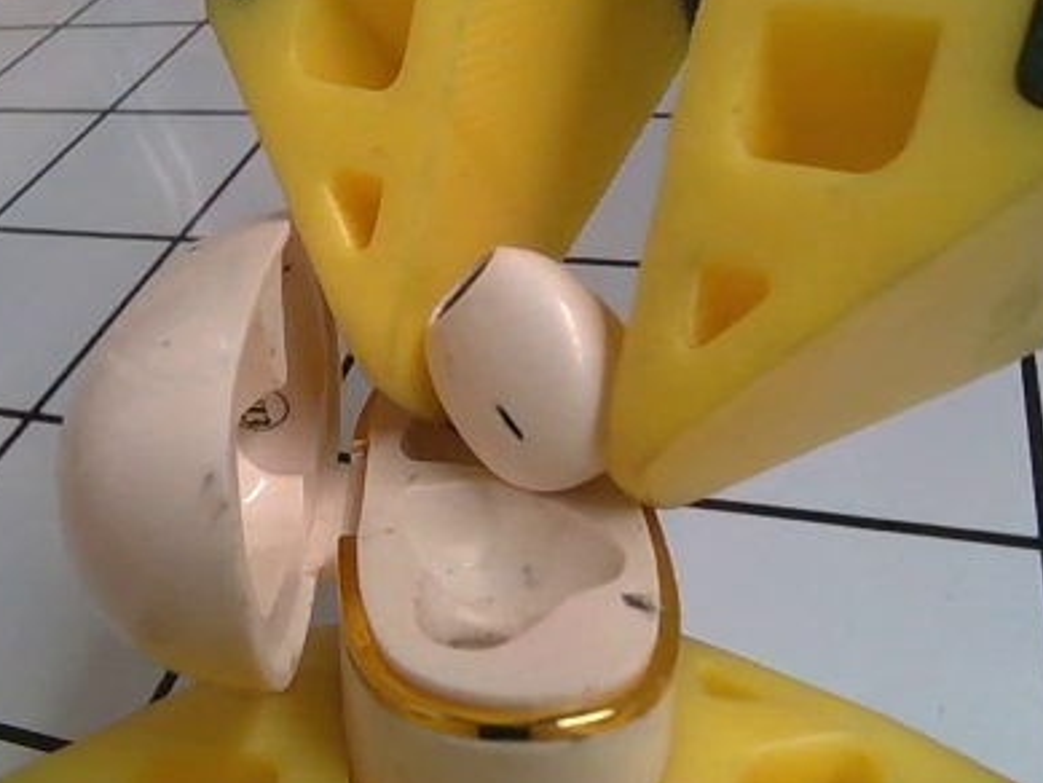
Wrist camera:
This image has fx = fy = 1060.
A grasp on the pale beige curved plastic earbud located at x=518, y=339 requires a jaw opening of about 1.4 cm.
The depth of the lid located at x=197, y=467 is 5.7 cm.
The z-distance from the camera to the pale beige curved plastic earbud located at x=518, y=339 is 7.4 cm.
